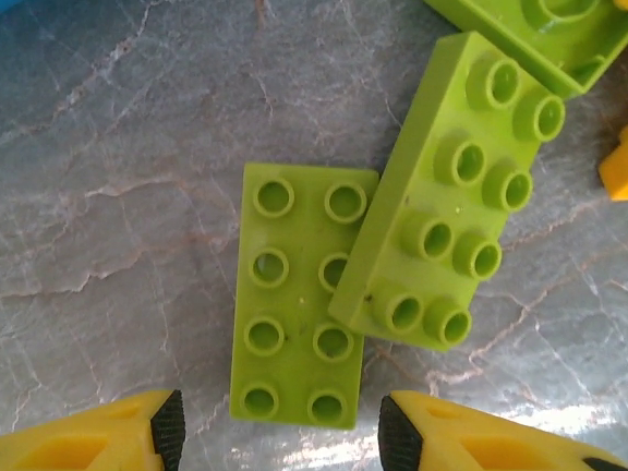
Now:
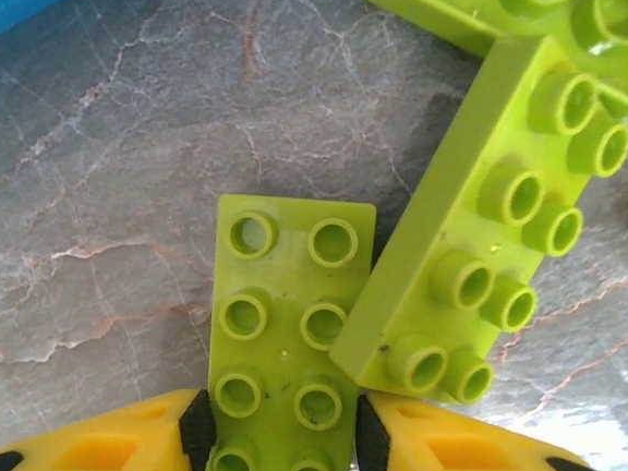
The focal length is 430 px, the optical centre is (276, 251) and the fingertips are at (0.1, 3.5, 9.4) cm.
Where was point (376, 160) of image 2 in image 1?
[373, 102]
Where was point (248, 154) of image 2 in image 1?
[260, 99]
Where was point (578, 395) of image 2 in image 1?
[553, 307]
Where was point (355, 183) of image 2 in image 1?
[355, 123]
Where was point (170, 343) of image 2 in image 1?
[192, 270]
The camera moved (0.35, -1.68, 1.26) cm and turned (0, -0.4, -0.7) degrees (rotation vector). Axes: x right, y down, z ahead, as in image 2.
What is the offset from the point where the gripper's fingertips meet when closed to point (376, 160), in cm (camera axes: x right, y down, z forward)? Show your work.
Same point in image 1: (373, 102)
Lens distortion: small
With the camera's turn undone = (373, 102) rotated by (0, 0.4, 0.7) degrees = (378, 103)
Parallax in y = 103 - 160 = -57 px
Pixels from centre = 103 - 251 = -148 px
Depth = (focal length * move down - pixels from centre * move ahead) / parallax = (430 * (-1.68) - (-148) * 1.26) / (-57) = (-722.4 - (-186.48)) / (-57) = -535.92 / (-57) = 9.4 cm
Right of the camera = (x - centre x) * depth / focal length = (376 - 276) * 9.4 / 430 = 2.2 cm
Down from the camera = (y - centre y) * depth / focal length = (160 - 251) * 9.4 / 430 = -2.0 cm
Offset = (right, down, depth) - fingertips = (2.2, -2.0, 9.4) - (0.1, 3.5, 9.4) = (2.1, -5.5, 0.0) cm
Is that point where the fingertips would close? no
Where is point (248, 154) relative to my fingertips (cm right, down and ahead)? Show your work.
Same point in image 1: (260, 99)
Lens distortion: small
With the camera's turn undone = (260, 99) rotated by (0, 0.4, 0.7) degrees = (265, 99)
Parallax in y = 99 - 154 = -55 px
Pixels from centre = 99 - 251 = -152 px
Depth = (focal length * move down - pixels from centre * move ahead) / parallax = (430 * (-1.68) - (-152) * 1.26) / (-55) = (-722.4 - (-191.52)) / (-55) = -530.88 / (-55) = 9.7 cm
Right of the camera = (x - centre x) * depth / focal length = (248 - 276) * 9.7 / 430 = -0.6 cm
Down from the camera = (y - centre y) * depth / focal length = (154 - 251) * 9.7 / 430 = -2.2 cm
Offset = (right, down, depth) - fingertips = (-0.6, -2.2, 9.7) - (0.1, 3.5, 9.4) = (-0.7, -5.7, 0.3) cm
Is that point where the fingertips would close? no
